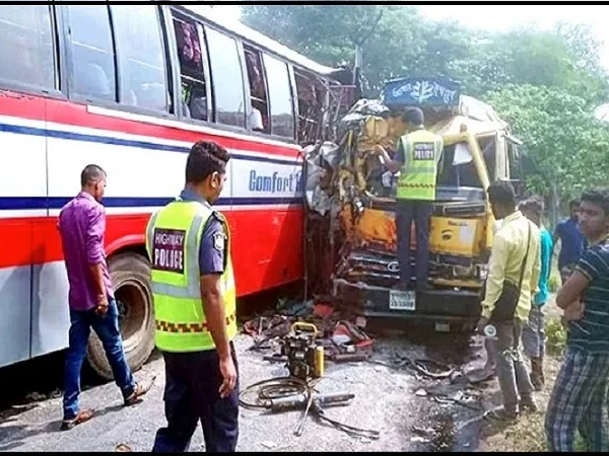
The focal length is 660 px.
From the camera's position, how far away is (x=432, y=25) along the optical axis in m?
6.20

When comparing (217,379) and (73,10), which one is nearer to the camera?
(217,379)

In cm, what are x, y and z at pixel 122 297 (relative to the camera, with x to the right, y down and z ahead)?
(-149, 57, 538)

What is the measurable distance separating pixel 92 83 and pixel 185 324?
2.48m

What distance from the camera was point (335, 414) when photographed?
4.52m

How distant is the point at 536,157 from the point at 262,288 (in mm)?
3080

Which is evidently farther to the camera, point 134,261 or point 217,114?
point 217,114

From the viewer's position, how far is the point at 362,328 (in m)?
6.51

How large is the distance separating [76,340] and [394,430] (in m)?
2.16

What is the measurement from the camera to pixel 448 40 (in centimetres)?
644

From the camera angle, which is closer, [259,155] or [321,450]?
[321,450]

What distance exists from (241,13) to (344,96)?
3.27 m

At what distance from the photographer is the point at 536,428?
14.2ft

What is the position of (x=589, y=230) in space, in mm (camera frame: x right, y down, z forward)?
(1391, 12, 3282)

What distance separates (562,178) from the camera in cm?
515

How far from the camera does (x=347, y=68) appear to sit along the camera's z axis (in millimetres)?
9386

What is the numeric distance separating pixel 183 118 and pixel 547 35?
118 inches

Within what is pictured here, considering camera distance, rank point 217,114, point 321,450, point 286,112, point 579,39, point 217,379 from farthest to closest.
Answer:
1. point 286,112
2. point 217,114
3. point 579,39
4. point 321,450
5. point 217,379

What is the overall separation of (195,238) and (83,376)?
8.96 feet

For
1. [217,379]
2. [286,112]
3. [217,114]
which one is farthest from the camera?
[286,112]

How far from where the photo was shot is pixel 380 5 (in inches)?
207

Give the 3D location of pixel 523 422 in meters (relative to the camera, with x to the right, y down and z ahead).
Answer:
(1.46, 1.30, 4.46)

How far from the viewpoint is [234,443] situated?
3127mm
